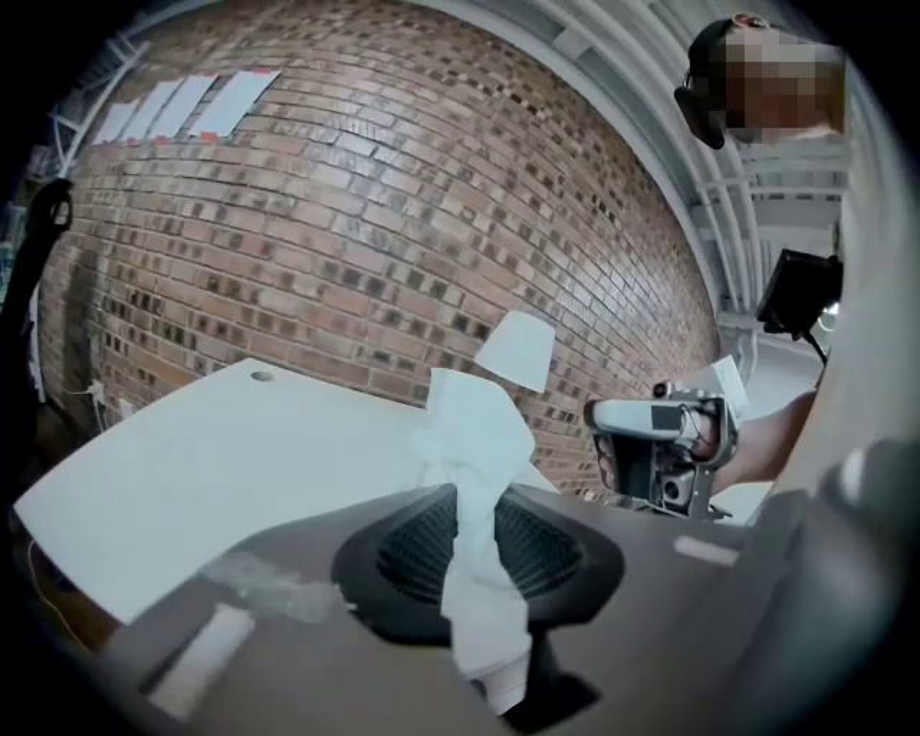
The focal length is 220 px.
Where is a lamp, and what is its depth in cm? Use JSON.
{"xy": [515, 351], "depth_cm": 49.1}
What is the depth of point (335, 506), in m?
0.237
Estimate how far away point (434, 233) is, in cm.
53.0
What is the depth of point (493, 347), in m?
0.504
